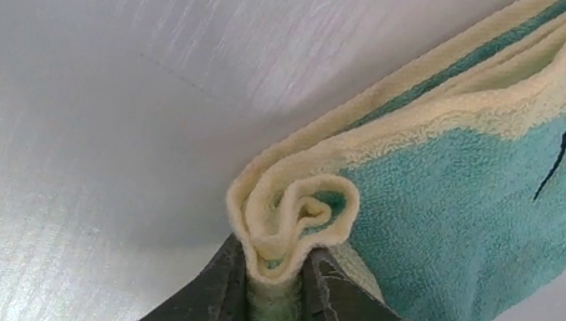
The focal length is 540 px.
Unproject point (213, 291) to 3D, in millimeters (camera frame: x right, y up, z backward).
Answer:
(-13, -24, -97)

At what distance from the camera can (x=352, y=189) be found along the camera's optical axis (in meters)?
0.141

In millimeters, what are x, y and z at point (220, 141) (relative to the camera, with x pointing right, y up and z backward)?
(-16, 5, -134)

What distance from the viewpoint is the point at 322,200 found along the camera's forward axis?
0.469 ft

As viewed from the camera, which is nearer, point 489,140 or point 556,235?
point 489,140

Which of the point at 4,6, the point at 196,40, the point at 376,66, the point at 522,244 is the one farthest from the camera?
the point at 522,244

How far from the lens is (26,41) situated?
100mm

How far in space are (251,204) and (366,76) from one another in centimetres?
4.5

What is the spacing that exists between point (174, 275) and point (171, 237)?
1.6cm

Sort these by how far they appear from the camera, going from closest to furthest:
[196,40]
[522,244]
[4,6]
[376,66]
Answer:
[4,6], [196,40], [376,66], [522,244]

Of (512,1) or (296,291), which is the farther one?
(512,1)

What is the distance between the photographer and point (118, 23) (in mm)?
105

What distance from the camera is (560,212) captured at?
197 mm

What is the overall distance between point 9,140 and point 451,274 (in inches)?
5.59

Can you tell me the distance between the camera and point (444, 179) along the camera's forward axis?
0.508 ft

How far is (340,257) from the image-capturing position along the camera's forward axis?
151 millimetres

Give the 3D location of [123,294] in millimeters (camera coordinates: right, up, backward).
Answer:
(-45, -38, -150)

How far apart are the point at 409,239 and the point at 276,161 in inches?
2.07

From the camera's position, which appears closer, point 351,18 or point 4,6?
point 4,6

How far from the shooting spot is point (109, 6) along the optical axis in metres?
0.103

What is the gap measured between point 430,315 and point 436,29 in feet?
0.330

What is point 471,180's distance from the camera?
0.160 meters
